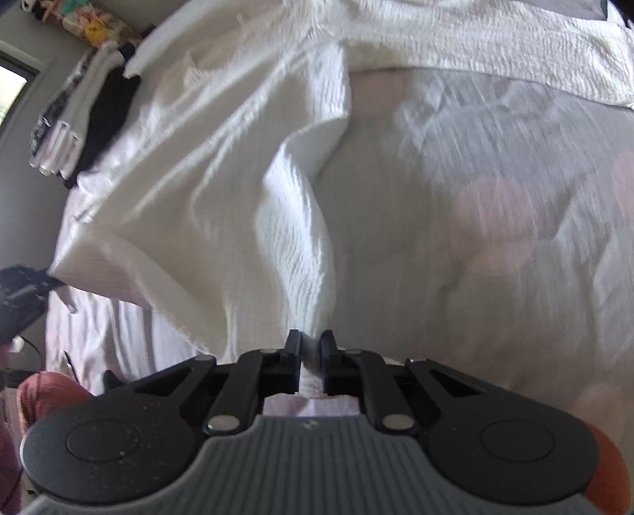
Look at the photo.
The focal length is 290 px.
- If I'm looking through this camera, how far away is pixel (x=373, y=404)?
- 6.3 centimetres
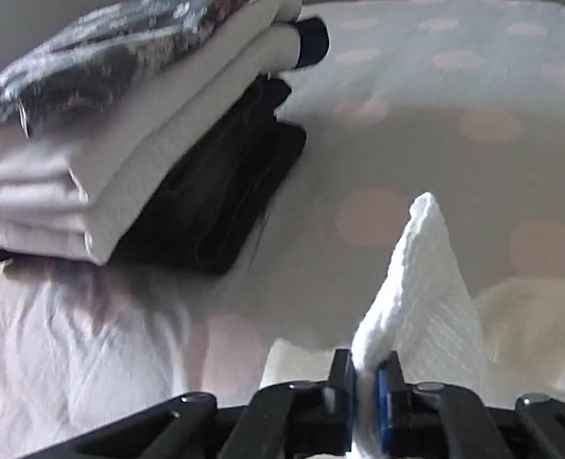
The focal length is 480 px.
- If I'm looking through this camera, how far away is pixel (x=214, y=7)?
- 38.1 centimetres
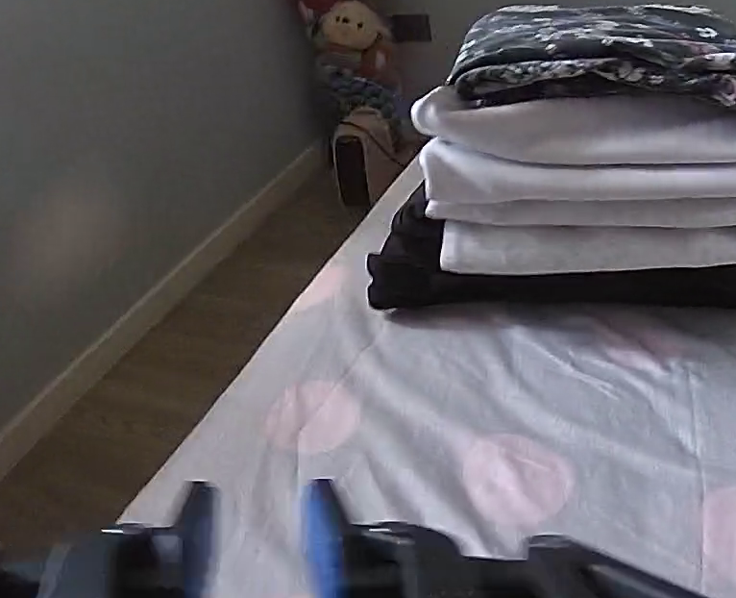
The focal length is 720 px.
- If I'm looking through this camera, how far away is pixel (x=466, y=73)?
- 46.3 centimetres
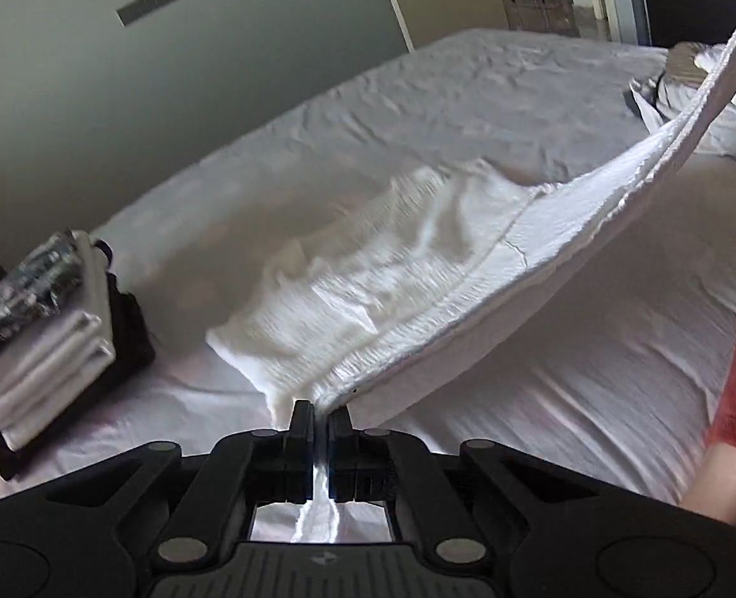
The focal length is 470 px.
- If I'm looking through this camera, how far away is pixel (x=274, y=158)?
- 109.0 centimetres
